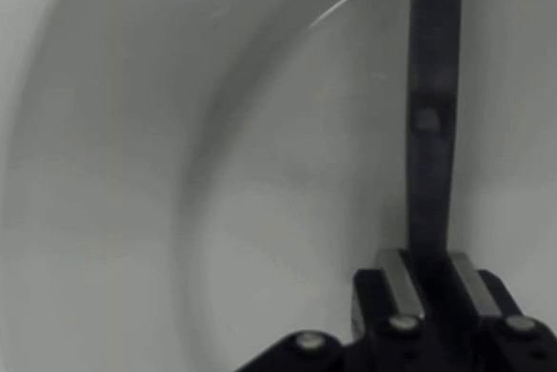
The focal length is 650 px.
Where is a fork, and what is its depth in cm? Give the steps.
Position in the image: (434, 46)
Endpoints: (407, 81), (457, 83)
Size in pixels = √((457 - 407)² + (83 - 81)²) = 50 px
Real size ≈ 1.1 cm
Depth = focal length · real size / size in pixels = 650 · 1.1 / 50 = 14.3 cm
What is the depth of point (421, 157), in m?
0.155
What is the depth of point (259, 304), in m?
0.170
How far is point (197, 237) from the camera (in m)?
0.166
